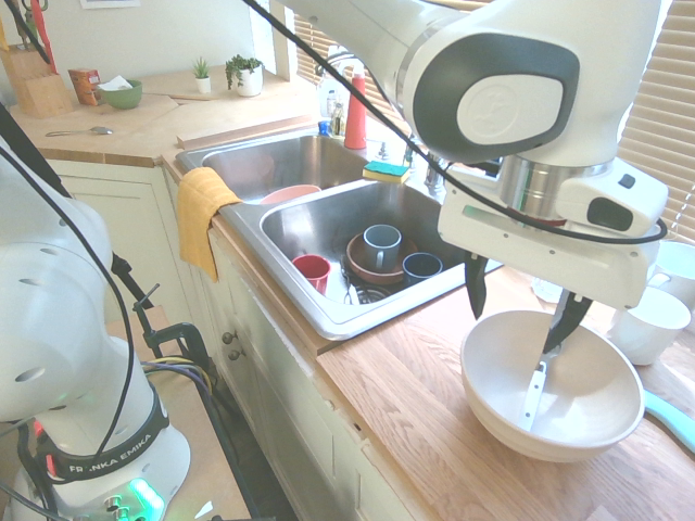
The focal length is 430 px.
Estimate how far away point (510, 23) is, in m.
0.271
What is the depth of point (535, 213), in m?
0.356
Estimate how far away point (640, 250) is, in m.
0.330
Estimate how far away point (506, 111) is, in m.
0.279
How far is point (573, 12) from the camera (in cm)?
26.9
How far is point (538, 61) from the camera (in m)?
0.265
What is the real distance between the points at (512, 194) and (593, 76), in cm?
10.6
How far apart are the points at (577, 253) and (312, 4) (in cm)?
30.1
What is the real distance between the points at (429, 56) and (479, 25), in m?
0.035
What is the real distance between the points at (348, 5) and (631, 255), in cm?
30.0
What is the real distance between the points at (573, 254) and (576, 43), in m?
0.175
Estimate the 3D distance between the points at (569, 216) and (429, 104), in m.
0.153
